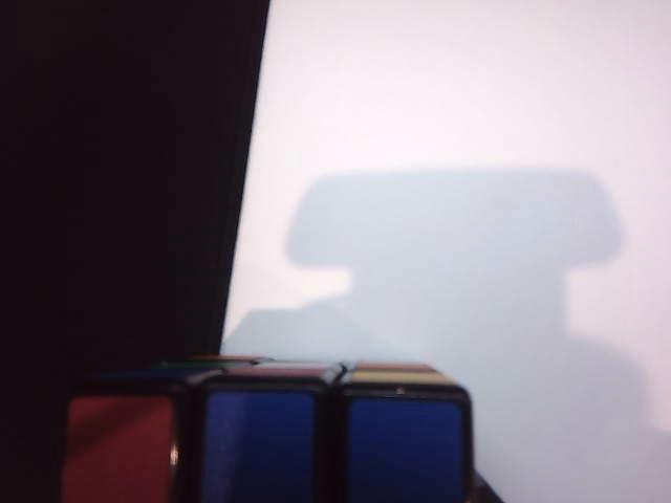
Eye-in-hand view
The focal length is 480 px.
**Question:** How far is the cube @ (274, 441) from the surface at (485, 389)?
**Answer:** distance from the cube @ (274, 441) to the surface at (485, 389) is roughly 6.5 cm

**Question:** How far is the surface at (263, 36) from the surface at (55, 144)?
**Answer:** distance from the surface at (263, 36) to the surface at (55, 144) is roughly 7.1 cm

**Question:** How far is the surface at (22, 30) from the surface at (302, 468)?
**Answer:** distance from the surface at (22, 30) to the surface at (302, 468) is roughly 16.4 cm

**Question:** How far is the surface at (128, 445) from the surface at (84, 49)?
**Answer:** distance from the surface at (128, 445) to the surface at (84, 49) is roughly 12.9 cm

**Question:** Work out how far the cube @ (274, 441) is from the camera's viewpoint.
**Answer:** From the lens, the cube @ (274, 441) is about 7.1 cm away.

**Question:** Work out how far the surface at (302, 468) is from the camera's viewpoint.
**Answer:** The depth of the surface at (302, 468) is 7.0 cm.

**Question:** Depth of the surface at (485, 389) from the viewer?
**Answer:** The range from the camera to the surface at (485, 389) is 11.8 cm.

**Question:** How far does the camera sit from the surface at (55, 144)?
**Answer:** In this image, the depth of the surface at (55, 144) is roughly 14.5 cm.

